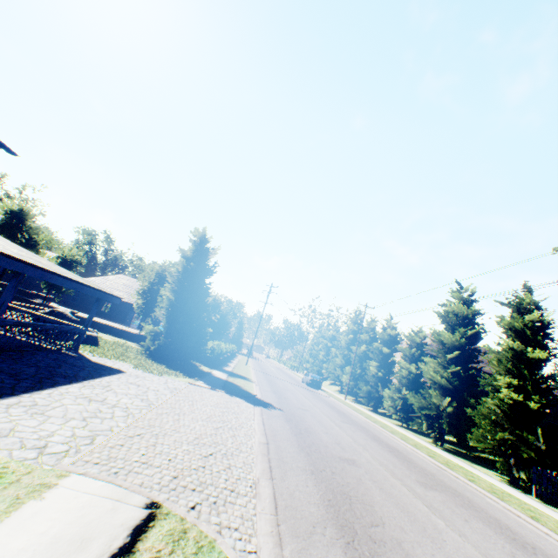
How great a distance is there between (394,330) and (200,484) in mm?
29760

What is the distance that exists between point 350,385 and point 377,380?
5.02 metres

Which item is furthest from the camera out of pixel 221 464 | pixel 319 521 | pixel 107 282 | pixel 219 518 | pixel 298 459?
pixel 107 282

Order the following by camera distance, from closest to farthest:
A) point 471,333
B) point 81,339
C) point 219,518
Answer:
1. point 219,518
2. point 81,339
3. point 471,333

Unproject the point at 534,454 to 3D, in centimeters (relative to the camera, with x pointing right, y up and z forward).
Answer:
(1275, -876, 1391)

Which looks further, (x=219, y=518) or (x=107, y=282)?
(x=107, y=282)

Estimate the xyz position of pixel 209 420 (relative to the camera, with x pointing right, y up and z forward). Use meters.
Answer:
(-2.16, -4.42, 8.70)

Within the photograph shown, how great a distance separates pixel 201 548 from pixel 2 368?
8.06 m

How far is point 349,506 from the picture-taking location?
596cm

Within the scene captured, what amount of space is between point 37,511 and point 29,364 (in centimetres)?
770

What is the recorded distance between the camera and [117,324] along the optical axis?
38688mm

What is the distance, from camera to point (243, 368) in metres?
31.5

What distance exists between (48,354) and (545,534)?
17.7m

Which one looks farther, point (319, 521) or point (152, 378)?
point (152, 378)

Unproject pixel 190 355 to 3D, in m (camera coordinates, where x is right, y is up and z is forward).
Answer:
(-5.93, -5.11, 18.69)

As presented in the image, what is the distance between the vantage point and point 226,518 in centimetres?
427

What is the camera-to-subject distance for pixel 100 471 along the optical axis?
14.6ft

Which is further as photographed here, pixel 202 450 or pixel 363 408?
pixel 363 408

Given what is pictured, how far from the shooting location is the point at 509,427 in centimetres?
1494

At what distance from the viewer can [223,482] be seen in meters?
5.29

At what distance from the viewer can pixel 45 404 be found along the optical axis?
6312 millimetres

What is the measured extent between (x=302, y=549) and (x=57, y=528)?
3.22 metres

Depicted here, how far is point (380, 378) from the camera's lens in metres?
30.6
